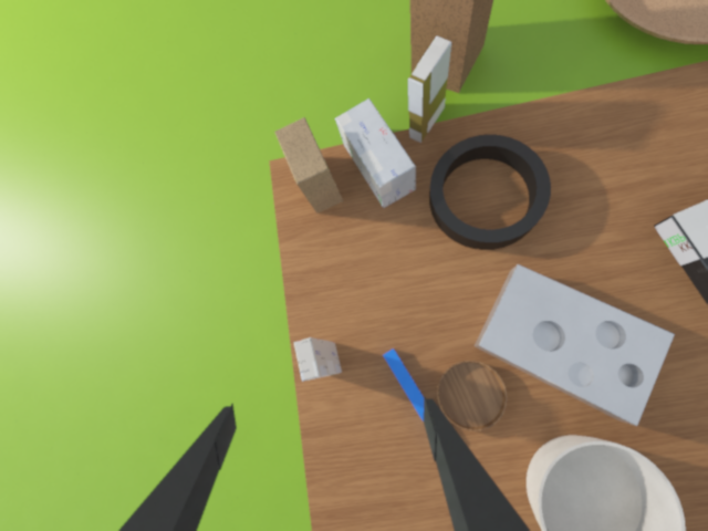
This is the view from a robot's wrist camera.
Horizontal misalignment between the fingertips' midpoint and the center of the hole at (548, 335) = 13.7 centimetres
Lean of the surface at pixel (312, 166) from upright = 90 deg
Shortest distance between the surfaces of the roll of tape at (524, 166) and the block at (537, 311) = 2.1 centimetres
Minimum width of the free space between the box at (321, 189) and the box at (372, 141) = 2.3 centimetres
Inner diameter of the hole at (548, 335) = 2.3 centimetres
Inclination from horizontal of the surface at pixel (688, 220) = 0 deg
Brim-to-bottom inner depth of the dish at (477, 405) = 0.8 centimetres
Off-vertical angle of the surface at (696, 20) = 90 deg
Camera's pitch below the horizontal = 74 deg
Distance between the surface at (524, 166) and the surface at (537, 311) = 12.6 centimetres
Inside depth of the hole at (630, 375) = 1.4 centimetres
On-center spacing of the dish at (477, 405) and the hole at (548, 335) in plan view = 7.2 centimetres
